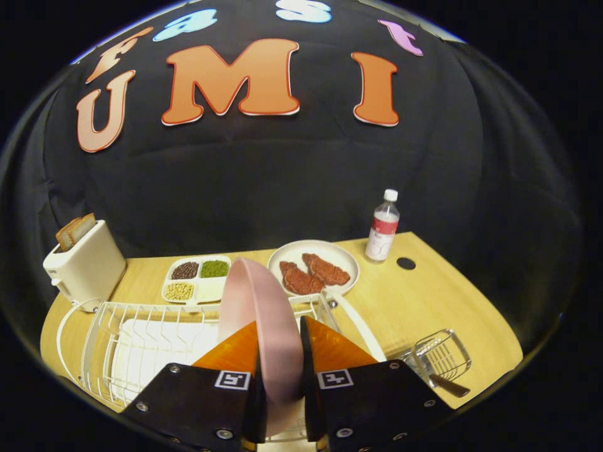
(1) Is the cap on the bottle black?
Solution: No, the bottle's cap is white.
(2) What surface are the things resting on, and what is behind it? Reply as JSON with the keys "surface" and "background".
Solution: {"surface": "light wood-coloured table", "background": "black cloth-like backdrop with colourful letters"}
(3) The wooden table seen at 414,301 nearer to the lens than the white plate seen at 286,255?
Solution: Yep
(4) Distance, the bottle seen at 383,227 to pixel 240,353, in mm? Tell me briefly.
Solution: 397 millimetres
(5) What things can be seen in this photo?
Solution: A toaster with bread, a divided tray of small foods, a plate of brownish-red pieces that look like meat, a bottle, a white dish rack, a wire basket, a pink item in the gripper, and letters on a black backdrop.
